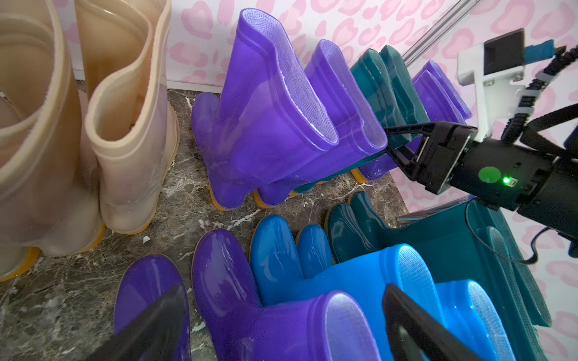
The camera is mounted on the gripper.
Pointing the fingers straight at the purple rain boot seen at x=318, y=328 calls for a shift of 2 centimeters right and 4 centimeters down.
